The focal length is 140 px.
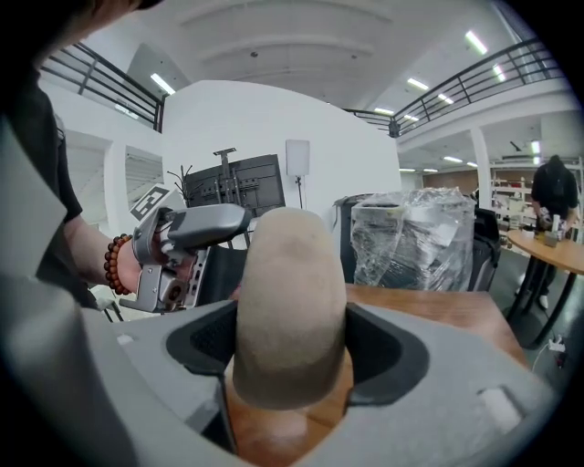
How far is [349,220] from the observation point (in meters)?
1.243

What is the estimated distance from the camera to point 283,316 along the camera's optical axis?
64 mm

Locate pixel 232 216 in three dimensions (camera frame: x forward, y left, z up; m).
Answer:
(0.098, 0.046, 0.014)

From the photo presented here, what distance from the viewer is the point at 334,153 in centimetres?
164.0

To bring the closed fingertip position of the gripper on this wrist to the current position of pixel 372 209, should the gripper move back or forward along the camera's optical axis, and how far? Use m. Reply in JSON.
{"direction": "forward", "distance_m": 0.468}

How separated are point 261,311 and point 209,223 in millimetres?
75

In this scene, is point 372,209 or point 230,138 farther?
point 230,138

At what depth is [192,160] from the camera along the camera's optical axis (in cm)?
144.0

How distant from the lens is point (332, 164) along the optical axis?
64.98 inches

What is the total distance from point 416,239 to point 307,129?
1.824 m

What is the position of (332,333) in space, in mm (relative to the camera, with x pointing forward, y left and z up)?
(67, -22, -56)

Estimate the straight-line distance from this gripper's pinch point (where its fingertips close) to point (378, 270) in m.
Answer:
0.579

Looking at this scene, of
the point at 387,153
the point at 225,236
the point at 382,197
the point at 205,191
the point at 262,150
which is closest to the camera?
the point at 225,236

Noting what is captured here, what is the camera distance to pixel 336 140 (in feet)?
5.337

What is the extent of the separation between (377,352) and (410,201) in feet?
1.971

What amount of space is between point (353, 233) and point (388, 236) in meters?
0.251

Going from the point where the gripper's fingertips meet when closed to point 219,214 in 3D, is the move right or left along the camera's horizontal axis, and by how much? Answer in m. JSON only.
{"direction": "left", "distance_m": 0.050}

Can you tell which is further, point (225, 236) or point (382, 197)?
point (382, 197)

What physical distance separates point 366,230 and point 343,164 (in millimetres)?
1406

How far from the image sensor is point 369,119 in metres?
3.079

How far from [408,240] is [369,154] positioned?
1891 mm

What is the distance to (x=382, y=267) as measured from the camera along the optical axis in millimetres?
493

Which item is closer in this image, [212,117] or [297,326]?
[297,326]

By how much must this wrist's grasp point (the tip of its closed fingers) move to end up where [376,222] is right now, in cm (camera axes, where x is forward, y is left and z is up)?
(45.6, -37.9, 11.1)

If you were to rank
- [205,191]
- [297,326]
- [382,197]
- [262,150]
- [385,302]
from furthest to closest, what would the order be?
[262,150] → [205,191] → [382,197] → [385,302] → [297,326]

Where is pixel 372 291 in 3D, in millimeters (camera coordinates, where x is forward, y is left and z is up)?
(416, -272, -194)

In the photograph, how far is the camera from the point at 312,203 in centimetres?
166.6
